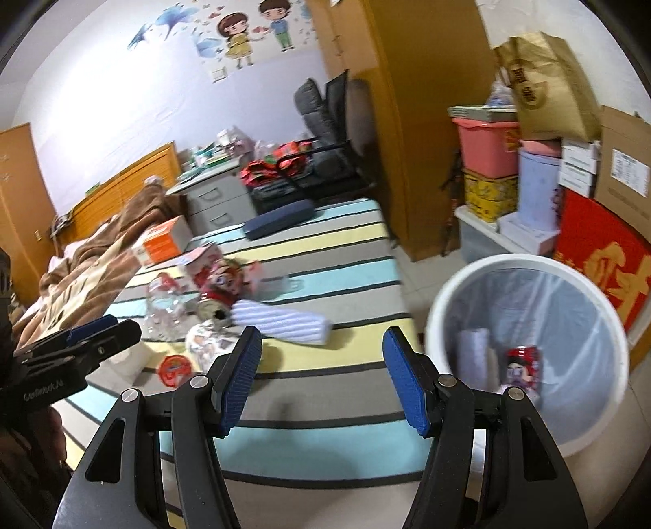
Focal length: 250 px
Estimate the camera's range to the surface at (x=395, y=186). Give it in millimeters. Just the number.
925

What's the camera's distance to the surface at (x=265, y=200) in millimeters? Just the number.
943

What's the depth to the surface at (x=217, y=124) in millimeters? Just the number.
1260

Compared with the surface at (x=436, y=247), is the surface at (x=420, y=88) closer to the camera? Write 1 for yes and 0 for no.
1

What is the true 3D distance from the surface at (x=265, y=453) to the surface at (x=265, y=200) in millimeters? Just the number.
908

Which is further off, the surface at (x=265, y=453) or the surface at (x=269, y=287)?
surface at (x=269, y=287)

